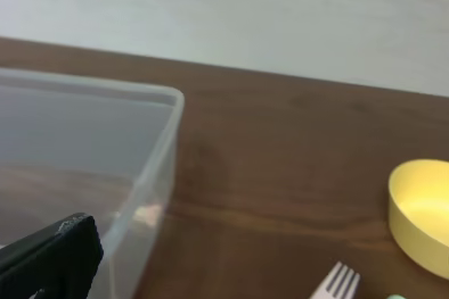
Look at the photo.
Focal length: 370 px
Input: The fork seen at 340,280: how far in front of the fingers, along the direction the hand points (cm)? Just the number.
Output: 13.8
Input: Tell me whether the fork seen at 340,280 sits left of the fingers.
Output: No
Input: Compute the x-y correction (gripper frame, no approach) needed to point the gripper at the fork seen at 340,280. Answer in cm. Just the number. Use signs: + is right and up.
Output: 5.4, -16.8
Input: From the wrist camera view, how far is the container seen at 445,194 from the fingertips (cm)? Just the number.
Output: 33.3
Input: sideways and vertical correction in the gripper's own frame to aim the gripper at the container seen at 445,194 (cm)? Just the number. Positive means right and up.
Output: 17.5, -15.8
